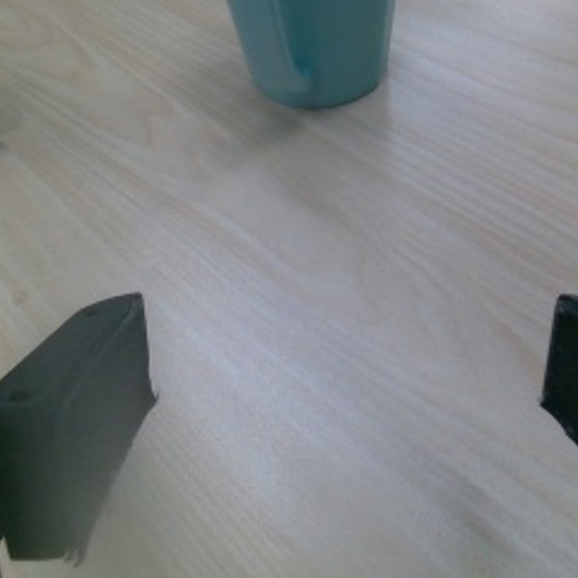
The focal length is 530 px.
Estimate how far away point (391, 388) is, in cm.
16.5
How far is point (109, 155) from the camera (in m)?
0.249
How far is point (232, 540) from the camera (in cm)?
14.4
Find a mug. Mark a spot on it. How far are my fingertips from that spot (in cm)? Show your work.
Where the fingertips would meet: at (341, 318), depth ~ 11.2 cm
Mug: at (314, 42), depth ~ 21.8 cm
Forward = object depth - fingertip depth = 21.8 - 11.2 = 10.6 cm
Right of the fingertips ~ -0.3 cm
Down from the fingertips ~ -10.9 cm
Total distance = sqrt(forward**2 + right**2 + down**2) = sqrt(10.6**2 + (-0.3)**2 + (-10.9)**2) = 15.2 cm
